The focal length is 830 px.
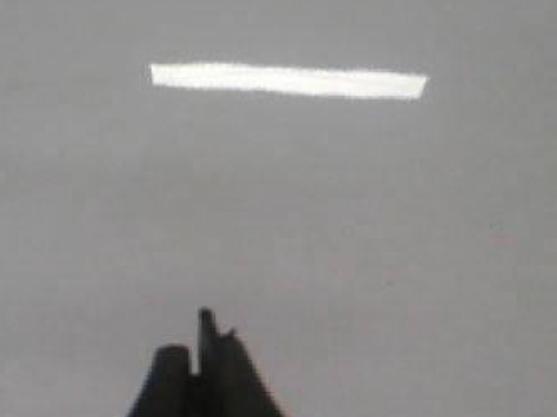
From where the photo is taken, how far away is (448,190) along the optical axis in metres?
0.409

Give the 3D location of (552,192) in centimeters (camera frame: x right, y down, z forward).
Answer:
(12.9, -0.8, 41.3)

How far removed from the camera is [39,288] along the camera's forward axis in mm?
398

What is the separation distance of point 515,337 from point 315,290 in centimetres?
9.9

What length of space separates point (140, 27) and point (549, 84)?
0.195 metres

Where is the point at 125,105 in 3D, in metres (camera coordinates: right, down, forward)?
(-0.074, -0.050, 0.392)

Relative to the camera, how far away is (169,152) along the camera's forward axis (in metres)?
0.396

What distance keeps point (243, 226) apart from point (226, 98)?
62 mm

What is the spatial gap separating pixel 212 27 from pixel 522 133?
0.509ft

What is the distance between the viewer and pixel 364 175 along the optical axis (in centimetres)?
40.5

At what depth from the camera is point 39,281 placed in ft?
1.303

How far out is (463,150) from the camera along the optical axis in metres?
0.407

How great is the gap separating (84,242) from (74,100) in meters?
0.070

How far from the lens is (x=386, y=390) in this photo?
417mm

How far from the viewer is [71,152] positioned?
39.3 centimetres

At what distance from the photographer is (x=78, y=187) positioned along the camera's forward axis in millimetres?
395

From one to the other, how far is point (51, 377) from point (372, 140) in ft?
0.640

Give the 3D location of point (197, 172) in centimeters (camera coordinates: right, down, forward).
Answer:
(-3.9, -1.7, 39.8)
